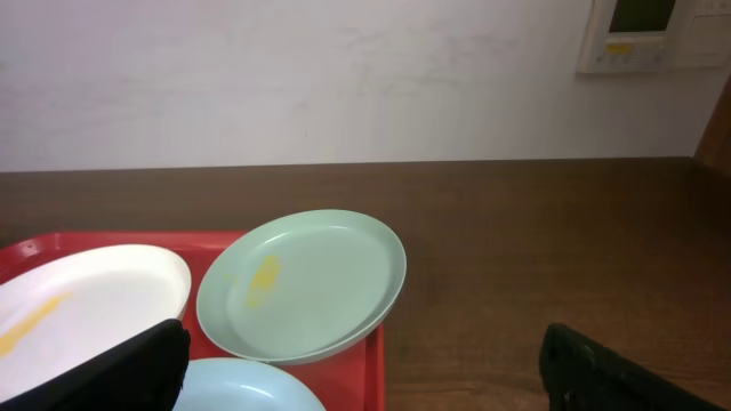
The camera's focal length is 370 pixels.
Input: Which side of the image should the white plate @ [87, 300] move toward to become horizontally centred?
A: right
B: left
Output: A
Input: From the white plate @ [87, 300], in which camera directions and by how much does the green plate @ [300, 285] lie? Left/right, up/down, forward/back please.
A: left by 7.9 inches, up by 0.6 inches, forward by 0.1 inches
B: right by 7.9 inches, up by 0.6 inches, forward by 0.1 inches
Output: B
